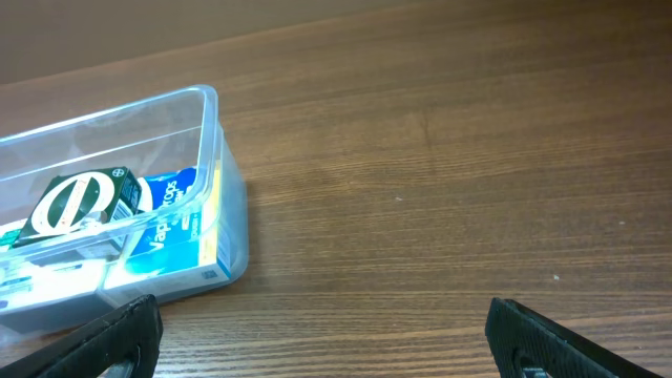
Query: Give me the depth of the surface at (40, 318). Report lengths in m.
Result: roughly 0.235 m
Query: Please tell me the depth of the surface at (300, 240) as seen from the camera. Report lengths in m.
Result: roughly 0.270 m
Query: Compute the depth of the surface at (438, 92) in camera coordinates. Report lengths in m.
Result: roughly 0.367 m
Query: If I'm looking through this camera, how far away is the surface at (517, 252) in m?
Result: roughly 0.231 m
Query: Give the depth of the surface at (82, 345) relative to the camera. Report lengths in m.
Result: roughly 0.065 m
